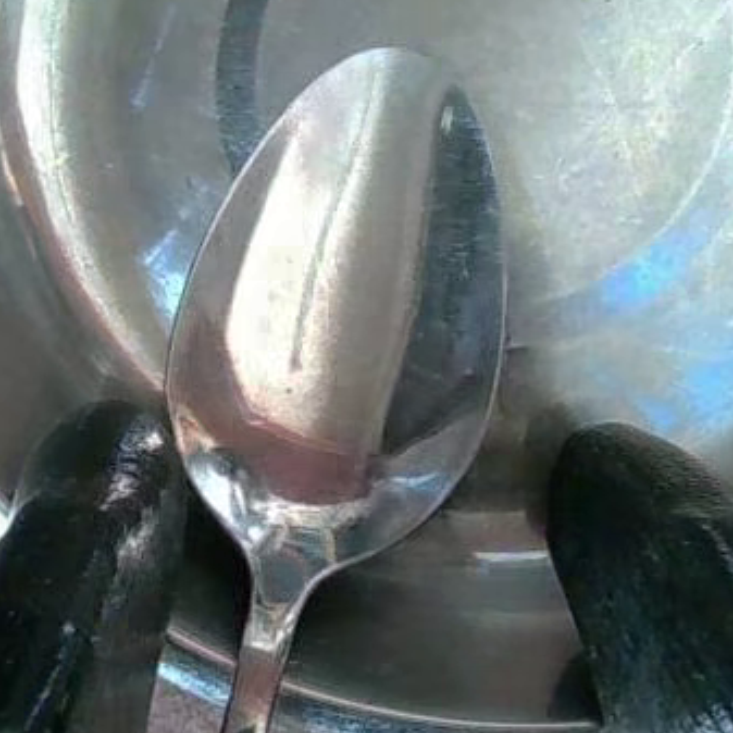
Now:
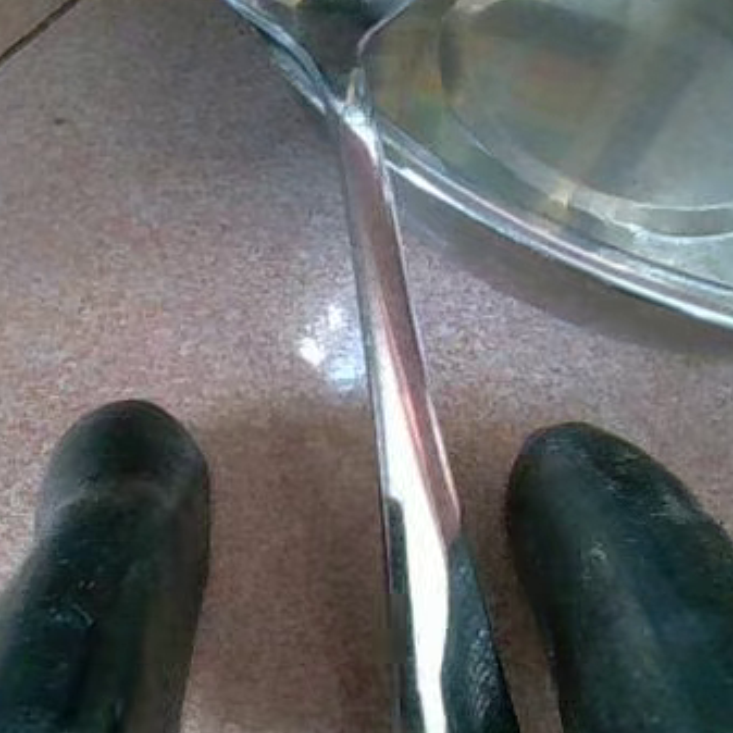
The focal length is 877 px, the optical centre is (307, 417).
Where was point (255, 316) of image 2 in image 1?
out of view
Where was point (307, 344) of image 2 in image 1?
hidden
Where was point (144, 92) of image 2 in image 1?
out of view
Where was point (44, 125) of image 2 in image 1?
out of view
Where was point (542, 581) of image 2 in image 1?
on the gripper
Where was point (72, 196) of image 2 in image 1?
out of view
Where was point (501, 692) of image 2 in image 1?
on the gripper
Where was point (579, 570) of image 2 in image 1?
on the gripper
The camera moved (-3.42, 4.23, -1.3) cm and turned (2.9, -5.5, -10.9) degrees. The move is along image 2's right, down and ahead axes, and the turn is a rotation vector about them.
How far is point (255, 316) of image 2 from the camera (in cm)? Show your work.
In image 1: out of view, so can't triangulate
Depth ≈ 12.9 cm
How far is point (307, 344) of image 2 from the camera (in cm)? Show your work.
In image 1: hidden, so can't triangulate
Depth ≈ 12.7 cm
